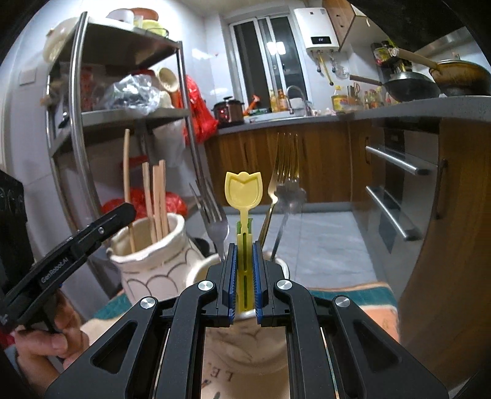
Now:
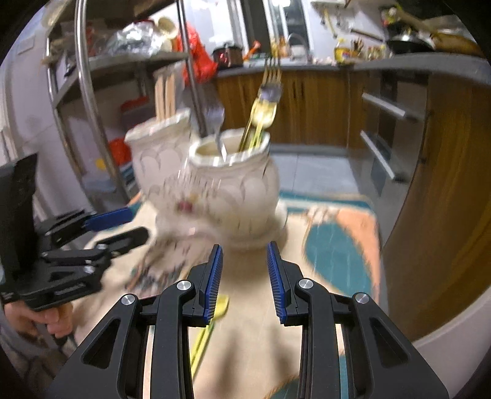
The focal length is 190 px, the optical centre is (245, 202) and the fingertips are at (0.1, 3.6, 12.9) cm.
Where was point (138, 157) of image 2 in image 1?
[125, 279]
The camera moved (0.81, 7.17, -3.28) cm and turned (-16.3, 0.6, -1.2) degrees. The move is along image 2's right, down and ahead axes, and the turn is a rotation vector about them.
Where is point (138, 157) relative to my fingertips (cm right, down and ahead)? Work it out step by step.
Match in image 1: (125, 279)
Lens distortion: too large to triangulate
Estimated depth ≈ 17.2 cm
Right of the camera ≈ -11.3 cm
Down from the camera ≈ -4.8 cm
Offset = (right, down, depth) − fingertips = (-11.3, -4.8, 17.2) − (0.1, 3.6, 12.9) = (-11.4, -8.4, 4.3) cm
Would closing now pinch that exact spot? no
